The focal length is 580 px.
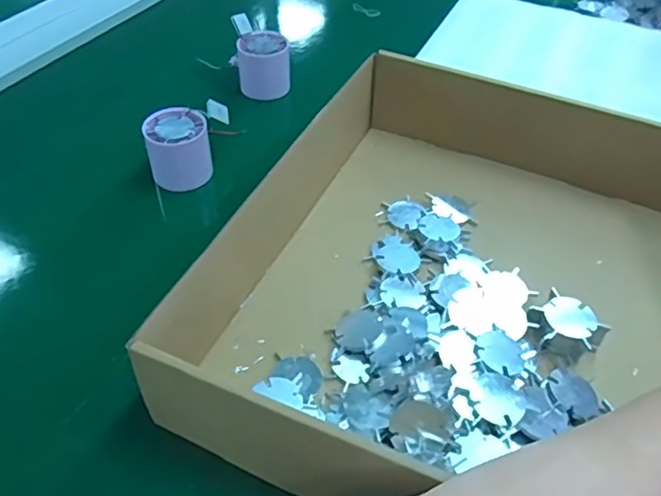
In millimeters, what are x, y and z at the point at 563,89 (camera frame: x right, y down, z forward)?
(254, -173, 638)

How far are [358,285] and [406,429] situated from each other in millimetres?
123

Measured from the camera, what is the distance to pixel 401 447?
328mm

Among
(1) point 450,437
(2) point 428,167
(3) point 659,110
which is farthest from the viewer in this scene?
(3) point 659,110

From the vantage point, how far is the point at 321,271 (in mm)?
439

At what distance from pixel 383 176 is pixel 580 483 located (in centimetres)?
33.3

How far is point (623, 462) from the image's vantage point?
22.2 centimetres

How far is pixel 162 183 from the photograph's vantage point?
20.35 inches

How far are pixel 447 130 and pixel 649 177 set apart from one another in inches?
6.71

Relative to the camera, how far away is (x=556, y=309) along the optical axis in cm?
39.2

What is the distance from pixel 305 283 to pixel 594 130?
26.8 cm

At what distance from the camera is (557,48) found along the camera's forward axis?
656 millimetres

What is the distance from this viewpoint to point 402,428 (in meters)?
0.334

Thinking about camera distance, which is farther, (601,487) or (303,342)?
(303,342)

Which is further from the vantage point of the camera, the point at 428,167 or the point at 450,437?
the point at 428,167

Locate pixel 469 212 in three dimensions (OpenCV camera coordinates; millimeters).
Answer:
(114, -29, 481)

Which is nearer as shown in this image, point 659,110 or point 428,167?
point 428,167

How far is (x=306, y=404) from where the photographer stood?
0.352m

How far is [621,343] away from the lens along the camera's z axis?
1.326 ft

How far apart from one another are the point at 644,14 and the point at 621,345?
529 mm

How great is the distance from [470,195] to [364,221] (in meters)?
0.094

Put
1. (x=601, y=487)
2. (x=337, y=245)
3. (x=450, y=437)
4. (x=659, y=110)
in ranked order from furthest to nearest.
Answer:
(x=659, y=110) → (x=337, y=245) → (x=450, y=437) → (x=601, y=487)

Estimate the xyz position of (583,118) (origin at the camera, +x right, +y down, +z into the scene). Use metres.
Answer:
(0.205, -0.105, 0.476)
